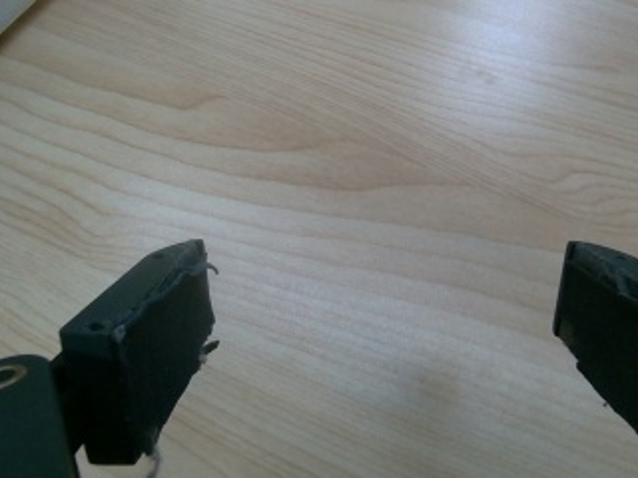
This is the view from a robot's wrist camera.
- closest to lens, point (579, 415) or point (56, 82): point (579, 415)
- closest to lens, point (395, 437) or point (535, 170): point (395, 437)
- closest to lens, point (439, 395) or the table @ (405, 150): point (439, 395)
